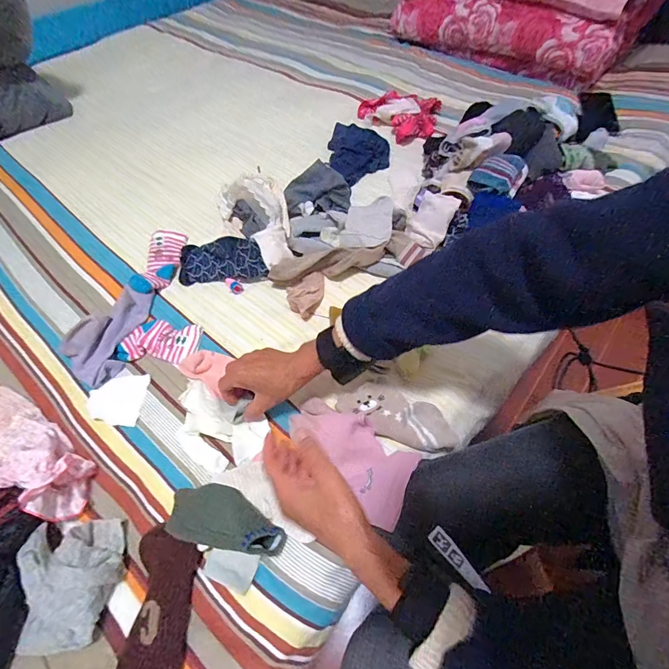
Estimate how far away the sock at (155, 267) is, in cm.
64.4
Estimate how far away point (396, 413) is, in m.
0.45
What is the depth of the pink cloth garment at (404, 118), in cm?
85.7
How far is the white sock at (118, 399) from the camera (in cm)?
51.2
